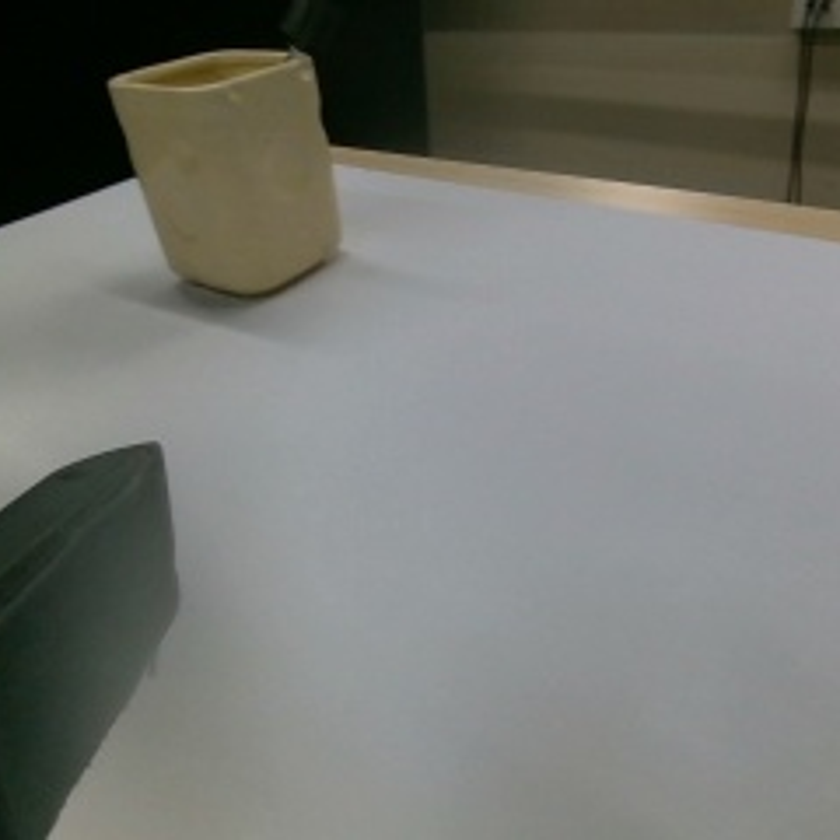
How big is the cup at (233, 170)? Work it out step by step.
True size ~ 13.7 cm
Endpoints: (204, 53), (264, 291)
Apparent size = sqrt((264 - 204)**2 + (291 - 53)**2) = 245 px
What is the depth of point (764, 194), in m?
1.45
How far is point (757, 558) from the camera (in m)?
0.22
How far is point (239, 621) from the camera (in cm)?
22.3
